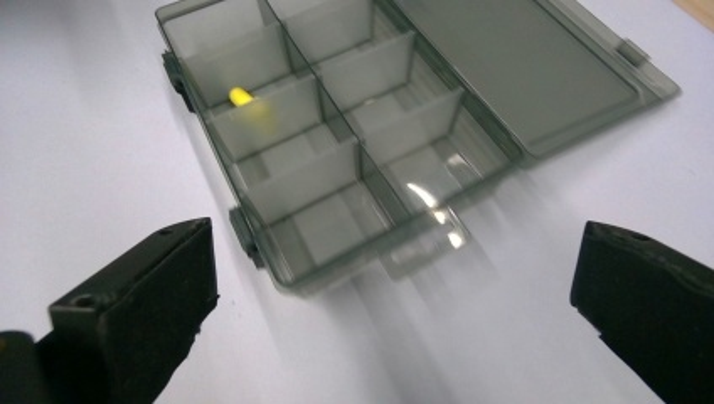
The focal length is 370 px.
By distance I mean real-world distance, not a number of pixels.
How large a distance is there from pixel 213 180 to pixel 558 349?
0.675 feet

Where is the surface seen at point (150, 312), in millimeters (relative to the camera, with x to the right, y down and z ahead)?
(-36, 19, 63)

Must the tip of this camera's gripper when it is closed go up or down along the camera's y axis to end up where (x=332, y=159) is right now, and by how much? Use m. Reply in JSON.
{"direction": "up", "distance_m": 0.028}

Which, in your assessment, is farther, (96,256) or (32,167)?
(32,167)

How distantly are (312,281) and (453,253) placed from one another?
0.252 ft

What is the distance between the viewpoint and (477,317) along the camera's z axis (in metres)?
0.184

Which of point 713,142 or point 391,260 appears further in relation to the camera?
point 713,142

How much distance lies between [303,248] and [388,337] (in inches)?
2.49

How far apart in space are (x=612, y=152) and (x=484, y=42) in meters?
0.107

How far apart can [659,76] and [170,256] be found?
0.974 ft

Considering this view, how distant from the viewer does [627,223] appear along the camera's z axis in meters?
0.202

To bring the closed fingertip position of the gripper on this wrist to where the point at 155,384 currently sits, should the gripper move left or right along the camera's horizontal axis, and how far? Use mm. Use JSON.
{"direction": "left", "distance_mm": 44}

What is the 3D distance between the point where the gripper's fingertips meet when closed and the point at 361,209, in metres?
0.094

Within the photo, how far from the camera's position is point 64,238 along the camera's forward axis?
20.5 centimetres

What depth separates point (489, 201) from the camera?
8.20 inches

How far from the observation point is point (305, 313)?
0.186 m

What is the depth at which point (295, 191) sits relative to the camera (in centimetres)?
19.3

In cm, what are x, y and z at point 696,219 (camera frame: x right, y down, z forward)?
(18.7, 1.0, 20.0)

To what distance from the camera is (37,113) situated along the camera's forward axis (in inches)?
9.43

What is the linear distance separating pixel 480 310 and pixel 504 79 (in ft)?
0.480

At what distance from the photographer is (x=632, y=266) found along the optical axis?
0.228 ft

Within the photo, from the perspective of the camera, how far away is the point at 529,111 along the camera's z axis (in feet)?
0.737

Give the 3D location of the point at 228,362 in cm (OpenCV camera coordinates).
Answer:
(-6.3, 7.9, 17.8)

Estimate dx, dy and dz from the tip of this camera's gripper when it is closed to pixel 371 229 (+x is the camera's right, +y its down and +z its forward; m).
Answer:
(-0.001, 0.009, 0.089)
